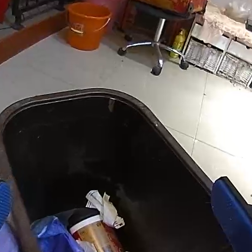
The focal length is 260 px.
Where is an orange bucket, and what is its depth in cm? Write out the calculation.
Position in the image: (88, 26)
Opposite edges: (66, 21), (106, 30)
Size in the image = sqrt((106 - 66)^2 + (30 - 21)^2) = 41 px
Actual size ≈ 27.2 cm
Distance = focal length * actual size / size in the image = 260 * 27.2 / 41 = 172.5 cm
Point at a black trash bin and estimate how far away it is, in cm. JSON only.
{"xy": [111, 146], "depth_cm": 40.8}
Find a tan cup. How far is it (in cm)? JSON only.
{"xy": [95, 233], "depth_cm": 42.2}
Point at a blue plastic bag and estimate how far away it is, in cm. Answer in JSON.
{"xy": [57, 248], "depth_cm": 38.3}
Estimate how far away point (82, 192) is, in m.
0.475
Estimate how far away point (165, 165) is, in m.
0.325
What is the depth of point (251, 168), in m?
1.169
